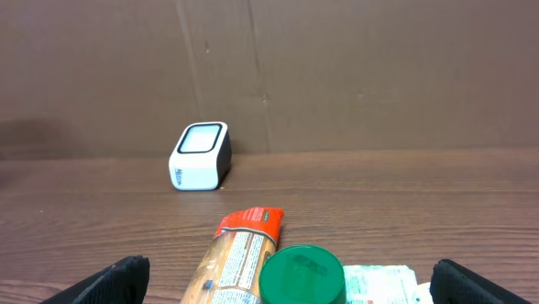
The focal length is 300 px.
From the tips of the fingers, how far forward along the approach axis is the small white scanner located at <200, 157>? Answer: Close to 39.7 centimeters.
Should the hand be moved left or right to match up with the small white scanner located at <200, 157>? Answer: Left for the small white scanner located at <200, 157>.
Gripper-frame vertical error to the green-lidded jar located at <302, 286>? Answer: Shift 9.7 centimeters down to line up.
remaining end effector advance to the green-lidded jar located at <302, 286>? Answer: Still 8.6 centimeters.
